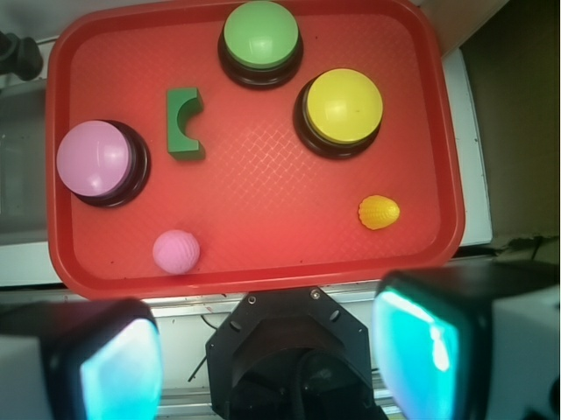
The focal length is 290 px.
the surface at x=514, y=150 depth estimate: 10.3 inches
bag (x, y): not found
